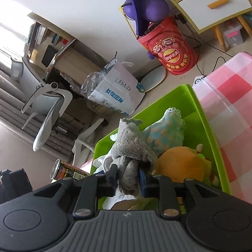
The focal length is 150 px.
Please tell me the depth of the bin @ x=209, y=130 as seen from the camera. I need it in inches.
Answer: It's about 6in away.
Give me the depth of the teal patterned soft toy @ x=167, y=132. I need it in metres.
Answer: It's 0.20m away.
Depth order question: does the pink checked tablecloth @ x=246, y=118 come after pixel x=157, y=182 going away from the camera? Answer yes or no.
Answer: Yes.
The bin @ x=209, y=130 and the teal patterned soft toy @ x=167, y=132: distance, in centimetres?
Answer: It's about 6cm.
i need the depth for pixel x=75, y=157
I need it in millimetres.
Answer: About 1299mm.
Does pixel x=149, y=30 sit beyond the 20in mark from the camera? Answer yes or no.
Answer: Yes.
